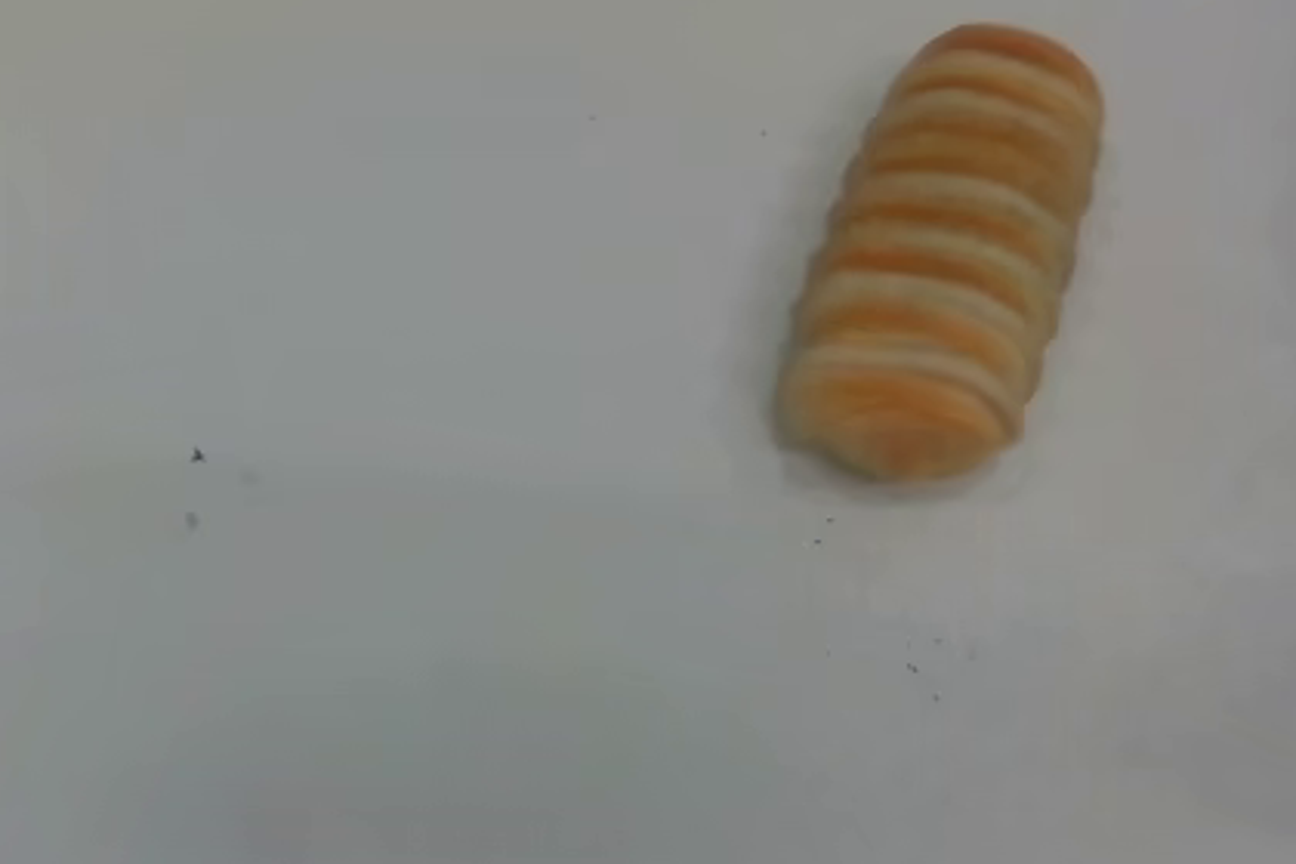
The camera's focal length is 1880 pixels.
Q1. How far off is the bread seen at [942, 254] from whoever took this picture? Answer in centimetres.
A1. 50cm

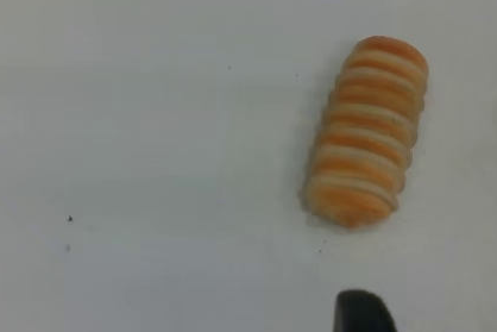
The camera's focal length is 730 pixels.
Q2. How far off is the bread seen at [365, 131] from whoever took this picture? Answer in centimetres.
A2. 49cm

